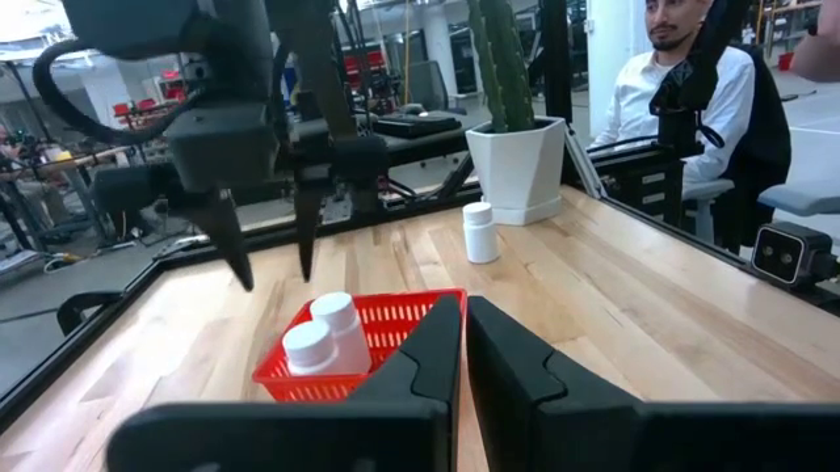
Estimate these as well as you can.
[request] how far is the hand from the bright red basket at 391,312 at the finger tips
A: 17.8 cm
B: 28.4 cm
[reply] B
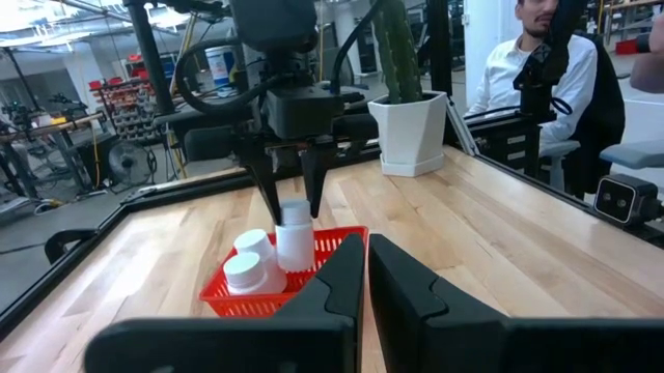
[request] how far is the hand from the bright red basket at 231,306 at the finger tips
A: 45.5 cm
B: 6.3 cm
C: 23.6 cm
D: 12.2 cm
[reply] C
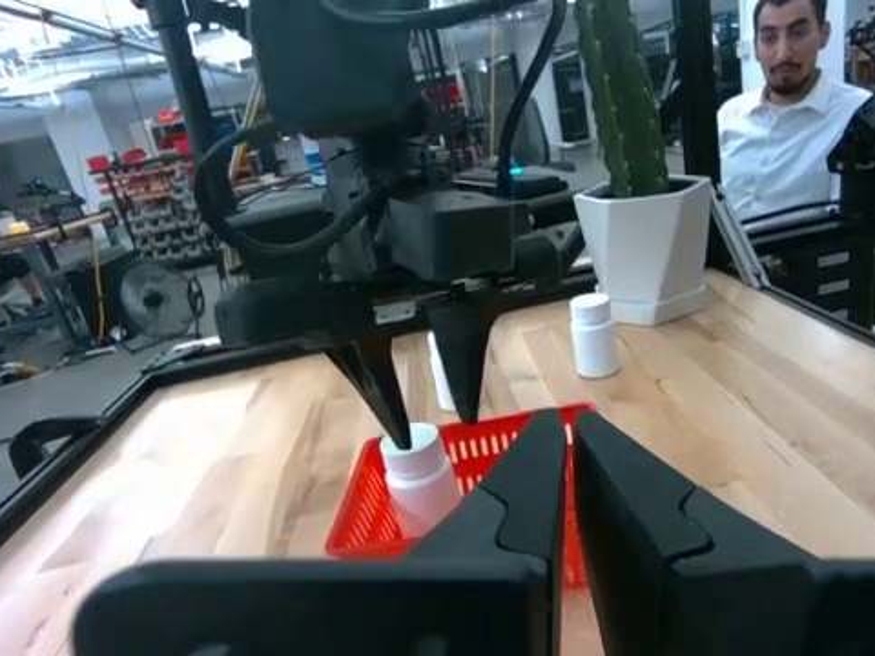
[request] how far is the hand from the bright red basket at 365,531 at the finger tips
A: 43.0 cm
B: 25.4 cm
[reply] B
